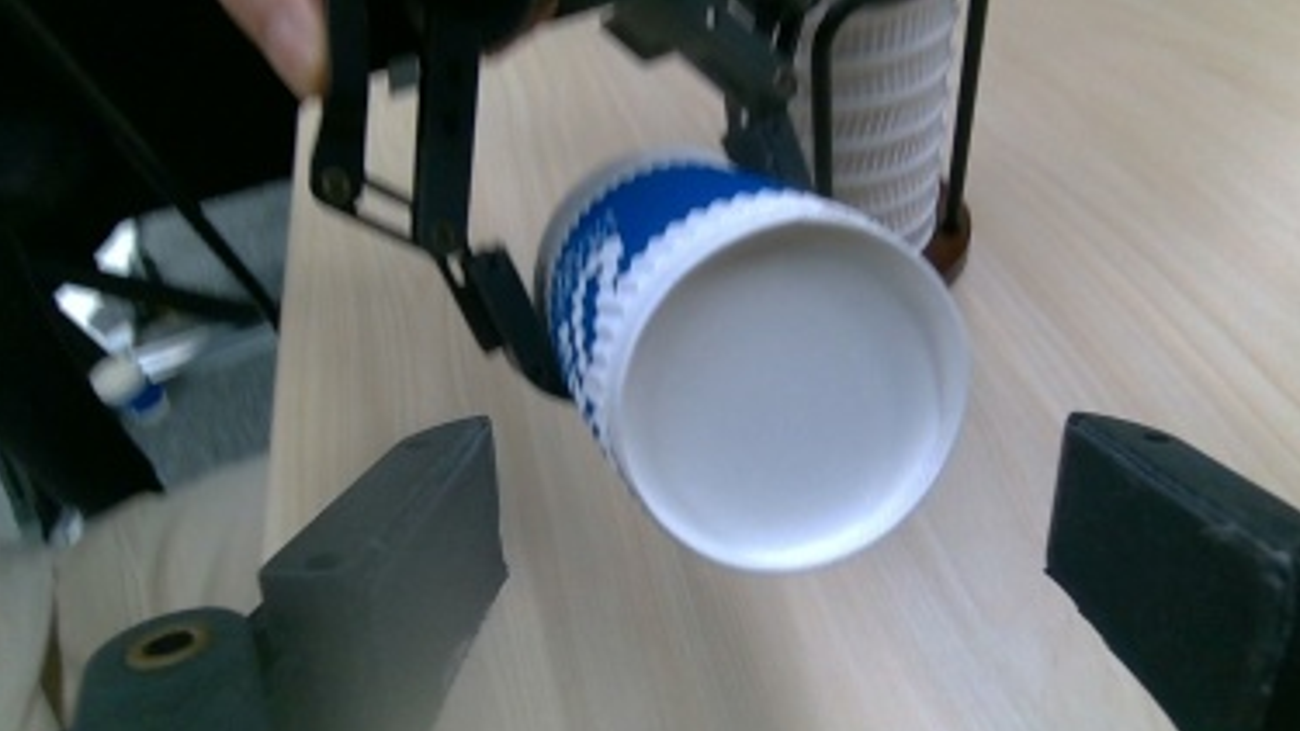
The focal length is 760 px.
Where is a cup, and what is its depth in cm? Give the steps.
Location: (757, 334)
Edge pixels: (608, 453), (896, 236)
Apparent span = sqrt((896 - 608)**2 + (453 - 236)**2) = 361 px
True span ~ 5.2 cm
Distance = focal length * true span / apparent span = 760 * 5.2 / 361 = 10.9 cm
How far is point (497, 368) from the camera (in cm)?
32.4
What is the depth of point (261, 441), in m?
1.232
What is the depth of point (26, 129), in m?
0.354
